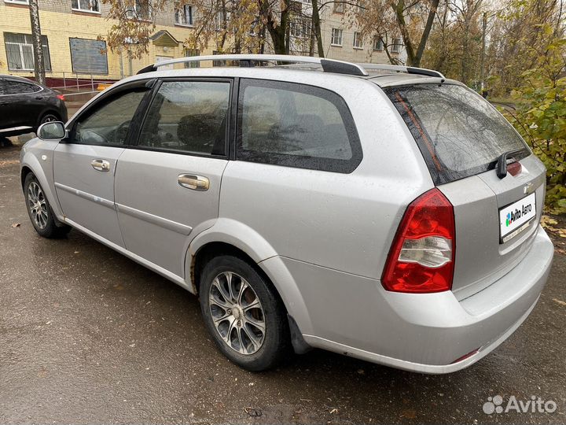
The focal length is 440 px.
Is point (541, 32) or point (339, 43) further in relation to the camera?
point (339, 43)

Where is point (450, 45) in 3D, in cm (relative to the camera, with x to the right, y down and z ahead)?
(877, -873, 2295)

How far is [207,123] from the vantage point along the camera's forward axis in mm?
2676

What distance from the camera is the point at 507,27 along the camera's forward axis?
968 inches

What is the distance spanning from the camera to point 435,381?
2.51 m

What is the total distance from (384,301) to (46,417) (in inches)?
69.2

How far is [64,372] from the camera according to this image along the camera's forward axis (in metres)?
2.52

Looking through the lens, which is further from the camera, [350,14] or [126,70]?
[126,70]

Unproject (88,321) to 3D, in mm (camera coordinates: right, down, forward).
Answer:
(-1348, 754, 3041)

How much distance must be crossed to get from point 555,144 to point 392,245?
15.3 feet

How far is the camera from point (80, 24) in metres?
23.5

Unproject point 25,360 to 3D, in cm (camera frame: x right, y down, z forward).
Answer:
(-154, 88, 262)

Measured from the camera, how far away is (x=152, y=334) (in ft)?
9.54

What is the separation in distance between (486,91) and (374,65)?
453 cm

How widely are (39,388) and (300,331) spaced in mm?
1469

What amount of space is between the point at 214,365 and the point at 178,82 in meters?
1.84

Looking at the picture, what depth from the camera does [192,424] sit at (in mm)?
2164

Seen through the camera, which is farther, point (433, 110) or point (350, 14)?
point (350, 14)

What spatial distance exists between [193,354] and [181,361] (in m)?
0.09

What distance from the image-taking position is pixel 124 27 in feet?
31.6

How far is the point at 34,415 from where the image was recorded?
7.21 feet

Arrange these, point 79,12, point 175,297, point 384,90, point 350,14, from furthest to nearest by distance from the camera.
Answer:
point 79,12 → point 350,14 → point 175,297 → point 384,90

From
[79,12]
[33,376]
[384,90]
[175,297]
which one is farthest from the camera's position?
[79,12]
